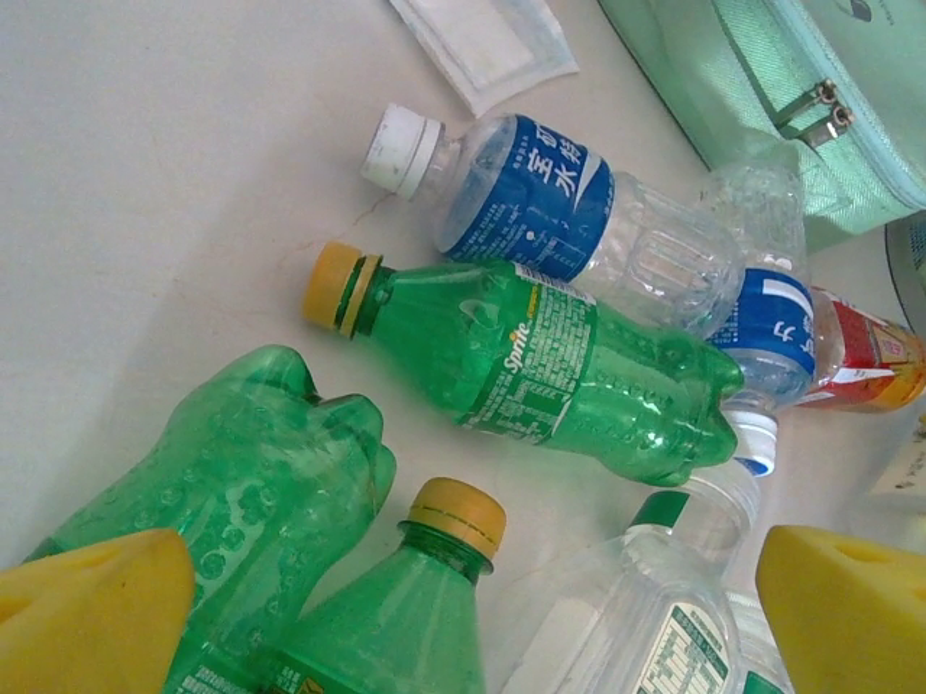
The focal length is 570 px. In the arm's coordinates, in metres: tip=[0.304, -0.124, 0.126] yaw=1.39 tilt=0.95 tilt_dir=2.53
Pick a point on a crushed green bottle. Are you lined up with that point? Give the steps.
Crushed green bottle: pixel (271, 476)
Where the gripper would land, going straight down: (342, 564)
Offset right in the image ≈ -0.023 m
Offset up in the image ≈ 0.019 m
Image right, in the arm's axes = (cos(yaw), sin(yaw)) = (cos(1.39), sin(1.39)) = (0.180, 0.984)
Image up, in the arm's axes = (-sin(yaw), cos(yaw)) = (-0.984, 0.180)
Move = offset right × image right + offset up × image up = -0.023 × (0.180, 0.984) + 0.019 × (-0.984, 0.180) = (-0.023, -0.019) m
Target = tip + move = (0.304, -0.124) + (-0.023, -0.019) = (0.281, -0.143) m
Length of the move = √((-0.023)² + (-0.019)²) = 0.030 m
Lined up (within 0.02 m)? 0.030 ≥ 0.02, so no
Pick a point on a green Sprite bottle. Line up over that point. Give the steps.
Green Sprite bottle: pixel (515, 353)
Where the gripper would land, going straight down: (342, 564)
Offset right in the image ≈ 0.047 m
Offset up in the image ≈ 0.064 m
Image right, in the arm's axes = (cos(yaw), sin(yaw)) = (cos(1.39), sin(1.39)) = (0.180, 0.984)
Image up, in the arm's axes = (-sin(yaw), cos(yaw)) = (-0.984, 0.180)
Move = offset right × image right + offset up × image up = 0.047 × (0.180, 0.984) + 0.064 × (-0.984, 0.180) = (-0.055, 0.058) m
Target = tip + move = (0.304, -0.124) + (-0.055, 0.058) = (0.249, -0.066) m
Length of the move = √((-0.055)² + 0.058²) = 0.080 m
Already lined up (within 0.02 m)? 0.080 ≥ 0.02, so no
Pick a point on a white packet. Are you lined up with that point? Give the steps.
White packet: pixel (497, 49)
Where the gripper would land, going straight down: (342, 564)
Offset right in the image ≈ 0.073 m
Offset up in the image ≈ 0.255 m
Image right, in the arm's axes = (cos(yaw), sin(yaw)) = (cos(1.39), sin(1.39)) = (0.180, 0.984)
Image up, in the arm's axes = (-sin(yaw), cos(yaw)) = (-0.984, 0.180)
Move = offset right × image right + offset up × image up = 0.073 × (0.180, 0.984) + 0.255 × (-0.984, 0.180) = (-0.238, 0.118) m
Target = tip + move = (0.304, -0.124) + (-0.238, 0.118) = (0.066, -0.006) m
Length of the move = √((-0.238)² + 0.118²) = 0.266 m
Lined up (within 0.02 m)? 0.266 ≥ 0.02, so no
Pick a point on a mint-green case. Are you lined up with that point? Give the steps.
Mint-green case: pixel (731, 64)
Where the gripper would land, going straight down: (342, 564)
Offset right in the image ≈ 0.198 m
Offset up in the image ≈ 0.263 m
Image right, in the arm's axes = (cos(yaw), sin(yaw)) = (cos(1.39), sin(1.39)) = (0.180, 0.984)
Image up, in the arm's axes = (-sin(yaw), cos(yaw)) = (-0.984, 0.180)
Move = offset right × image right + offset up × image up = 0.198 × (0.180, 0.984) + 0.263 × (-0.984, 0.180) = (-0.223, 0.242) m
Target = tip + move = (0.304, -0.124) + (-0.223, 0.242) = (0.081, 0.118) m
Length of the move = √((-0.223)² + 0.242²) = 0.329 m
Lined up (within 0.02 m)? 0.329 ≥ 0.02, so no
